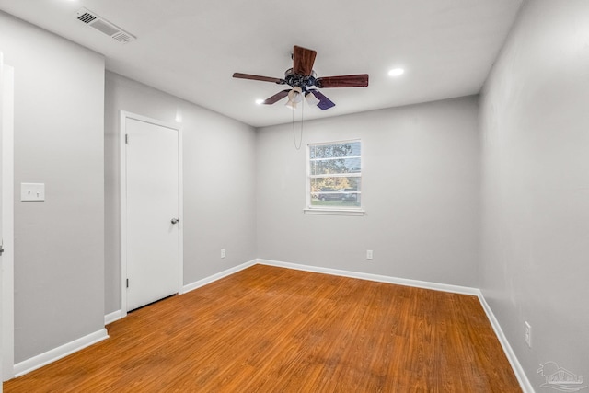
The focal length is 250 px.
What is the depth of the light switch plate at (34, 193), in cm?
195.7
